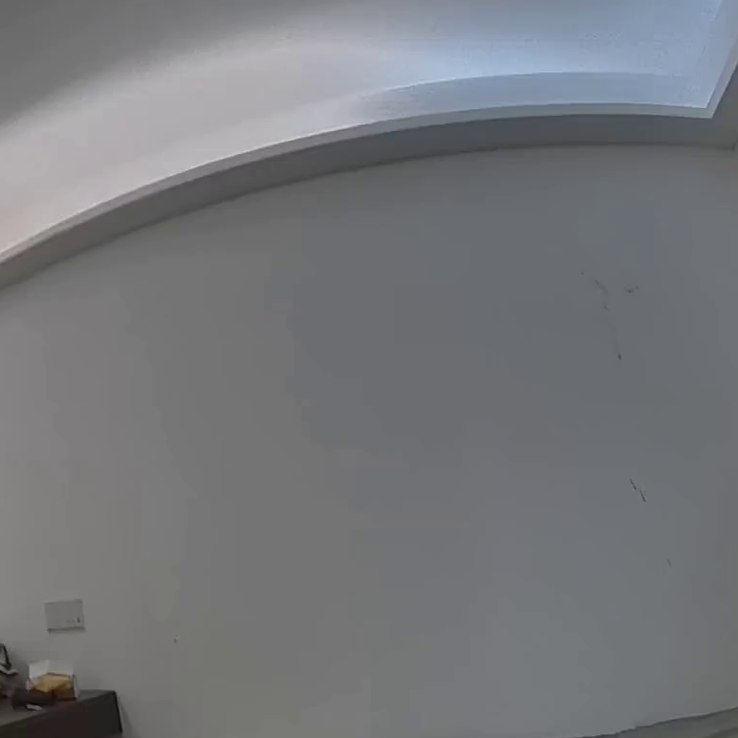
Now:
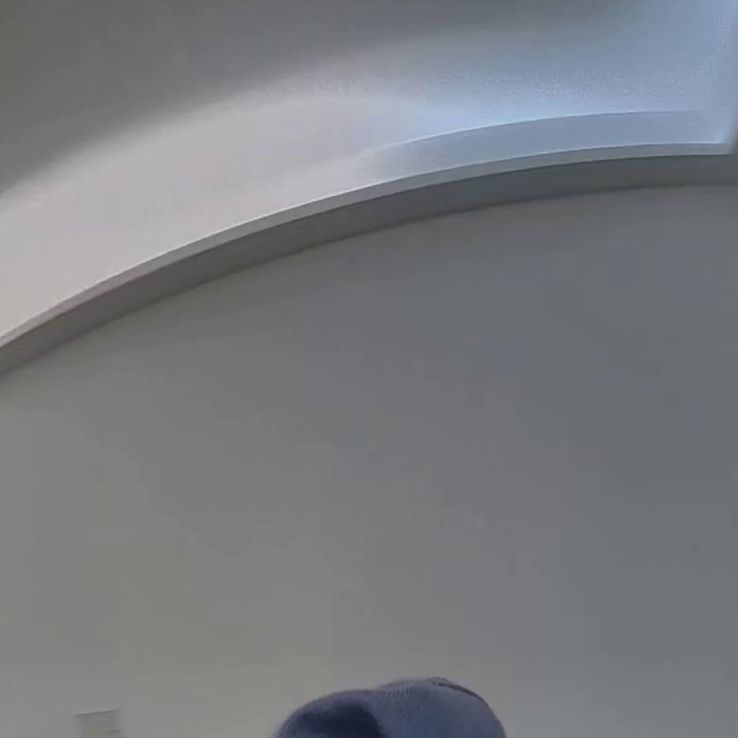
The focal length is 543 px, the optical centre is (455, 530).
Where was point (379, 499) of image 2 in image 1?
[335, 415]
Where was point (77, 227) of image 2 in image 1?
[83, 154]
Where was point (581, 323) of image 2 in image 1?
[545, 266]
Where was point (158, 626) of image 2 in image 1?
[124, 523]
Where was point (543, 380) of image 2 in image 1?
[501, 316]
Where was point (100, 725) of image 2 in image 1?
[66, 613]
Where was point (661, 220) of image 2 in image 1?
[639, 176]
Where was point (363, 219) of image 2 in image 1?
[349, 157]
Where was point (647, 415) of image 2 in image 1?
[599, 357]
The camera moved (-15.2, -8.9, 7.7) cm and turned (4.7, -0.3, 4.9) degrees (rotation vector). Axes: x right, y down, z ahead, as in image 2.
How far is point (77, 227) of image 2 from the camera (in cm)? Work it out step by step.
Same point in image 1: (83, 154)
Lens distortion: too large to triangulate
Depth by eye ~ 141.5 cm
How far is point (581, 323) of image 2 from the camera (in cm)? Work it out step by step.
Same point in image 1: (545, 266)
Lens distortion: too large to triangulate
Depth by eye ~ 148.6 cm
